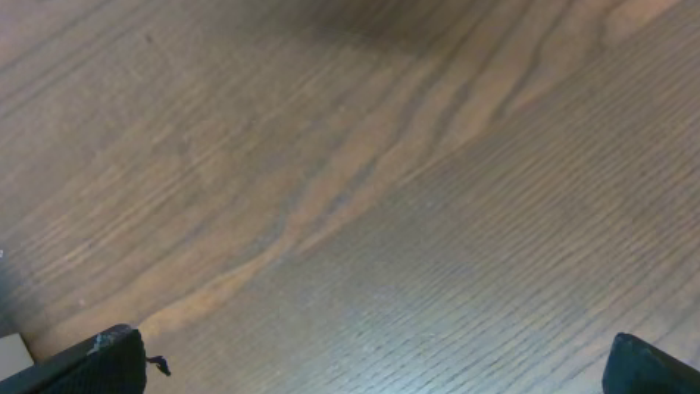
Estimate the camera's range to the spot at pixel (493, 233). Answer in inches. 10.9 in
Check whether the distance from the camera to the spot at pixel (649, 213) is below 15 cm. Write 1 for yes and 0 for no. 0
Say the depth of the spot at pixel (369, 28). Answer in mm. 295 mm
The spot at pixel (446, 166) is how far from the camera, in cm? 28.4 cm
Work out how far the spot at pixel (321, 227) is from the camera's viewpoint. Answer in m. 0.298 m
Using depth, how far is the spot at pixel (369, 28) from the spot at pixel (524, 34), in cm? 9.3 cm
